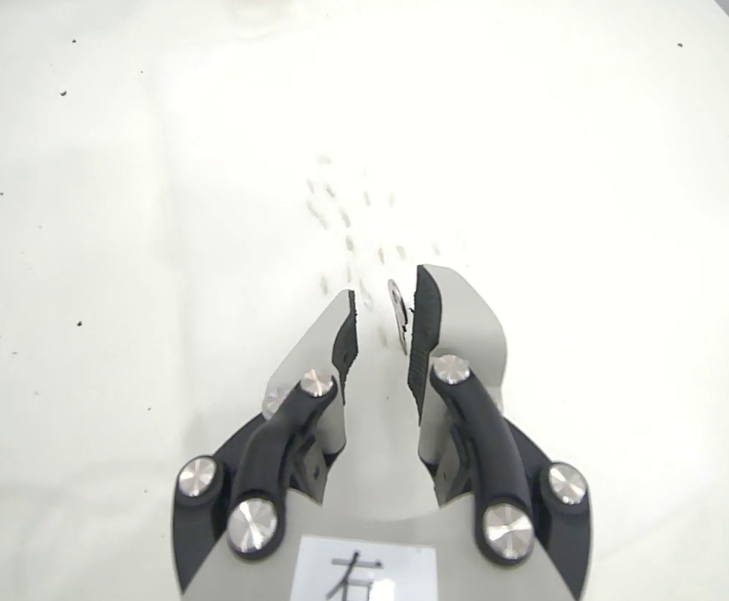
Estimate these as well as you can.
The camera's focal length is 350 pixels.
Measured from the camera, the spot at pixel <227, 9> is 8.3 in away.
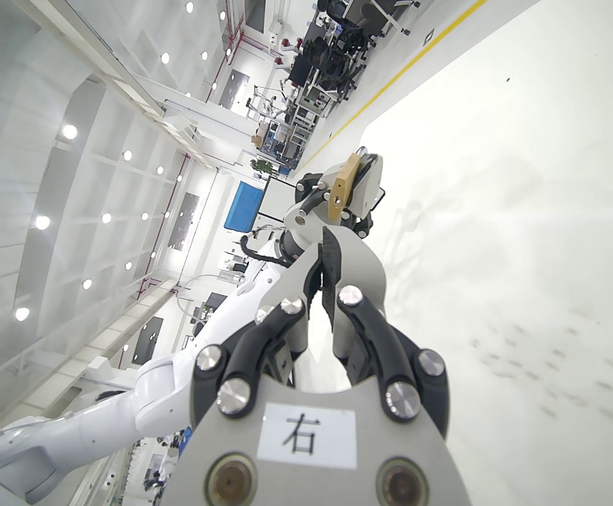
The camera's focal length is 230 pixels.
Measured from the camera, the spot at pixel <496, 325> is 7.3 in away.
